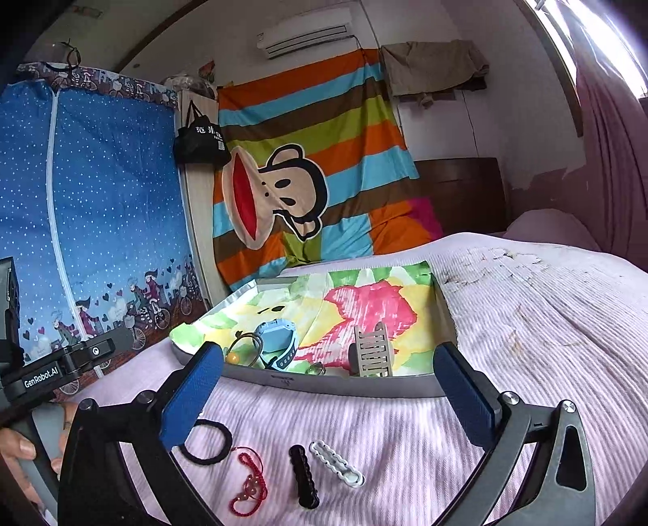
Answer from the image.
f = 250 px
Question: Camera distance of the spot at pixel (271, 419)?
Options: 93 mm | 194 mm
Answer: 194 mm

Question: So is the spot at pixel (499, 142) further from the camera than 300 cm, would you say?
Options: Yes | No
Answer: No

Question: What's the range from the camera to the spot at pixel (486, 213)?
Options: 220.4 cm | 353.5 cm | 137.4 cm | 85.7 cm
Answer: 137.4 cm

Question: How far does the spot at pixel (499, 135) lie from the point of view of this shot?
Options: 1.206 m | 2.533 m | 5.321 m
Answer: 1.206 m

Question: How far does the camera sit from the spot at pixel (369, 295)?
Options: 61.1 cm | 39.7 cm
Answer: 39.7 cm

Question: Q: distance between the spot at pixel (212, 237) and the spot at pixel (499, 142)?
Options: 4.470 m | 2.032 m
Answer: 2.032 m

